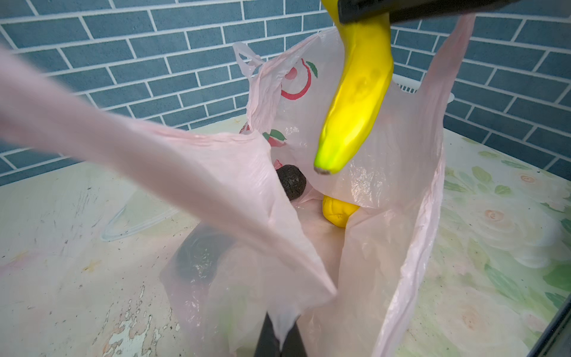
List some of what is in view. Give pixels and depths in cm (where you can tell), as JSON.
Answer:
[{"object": "dark avocado", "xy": [290, 183]}, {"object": "yellow banana", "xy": [354, 93], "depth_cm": 12.3}, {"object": "yellow round fruit", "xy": [338, 211], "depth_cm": 29.9}]

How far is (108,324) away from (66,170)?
42.8 centimetres

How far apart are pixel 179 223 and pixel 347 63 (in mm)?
346

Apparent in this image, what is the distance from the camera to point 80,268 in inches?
12.12

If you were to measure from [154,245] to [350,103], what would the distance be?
1.154ft

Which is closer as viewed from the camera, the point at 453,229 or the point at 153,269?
the point at 153,269

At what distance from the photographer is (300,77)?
224mm

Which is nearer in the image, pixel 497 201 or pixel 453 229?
pixel 453 229

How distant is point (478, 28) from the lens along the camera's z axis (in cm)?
47.7

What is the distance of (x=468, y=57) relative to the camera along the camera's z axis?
19.98 inches

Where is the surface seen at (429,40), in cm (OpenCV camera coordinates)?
(42.5, -40.0, 56.5)

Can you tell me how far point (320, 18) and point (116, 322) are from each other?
84.6cm

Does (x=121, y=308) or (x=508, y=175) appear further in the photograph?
(x=508, y=175)

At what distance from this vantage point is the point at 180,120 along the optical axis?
1.968 ft

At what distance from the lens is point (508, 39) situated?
0.44m

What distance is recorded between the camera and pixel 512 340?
229 mm

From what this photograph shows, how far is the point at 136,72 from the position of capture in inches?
19.29

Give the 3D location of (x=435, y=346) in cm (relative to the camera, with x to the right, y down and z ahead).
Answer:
(17.9, 16.4, 22.6)
